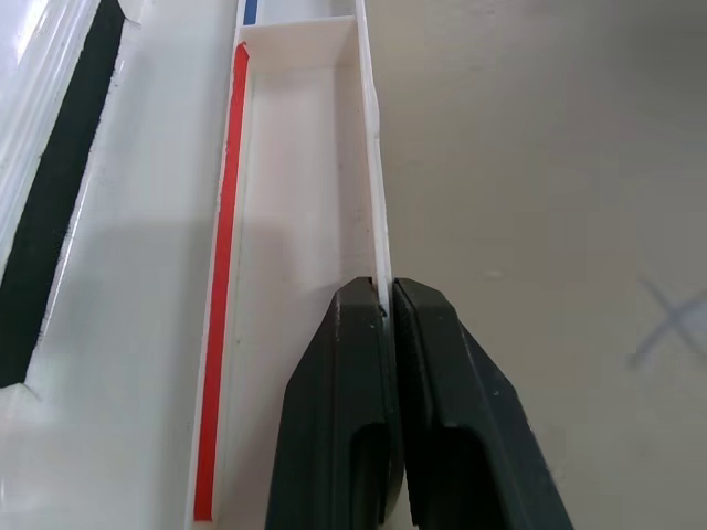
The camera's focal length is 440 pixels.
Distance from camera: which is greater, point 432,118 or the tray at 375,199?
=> Point 432,118
